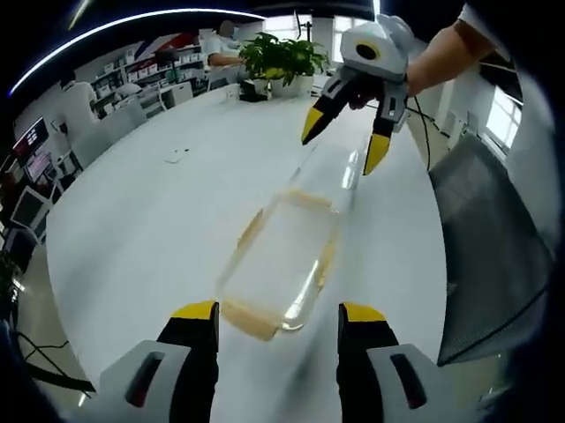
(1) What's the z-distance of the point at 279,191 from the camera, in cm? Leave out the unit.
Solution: 29.9
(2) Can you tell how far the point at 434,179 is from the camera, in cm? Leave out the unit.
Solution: 33.8
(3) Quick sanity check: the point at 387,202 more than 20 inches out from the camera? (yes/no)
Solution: no
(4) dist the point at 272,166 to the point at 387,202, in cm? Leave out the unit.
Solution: 22.0
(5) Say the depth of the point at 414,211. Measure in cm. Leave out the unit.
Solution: 27.0
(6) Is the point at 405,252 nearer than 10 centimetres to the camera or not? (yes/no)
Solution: no
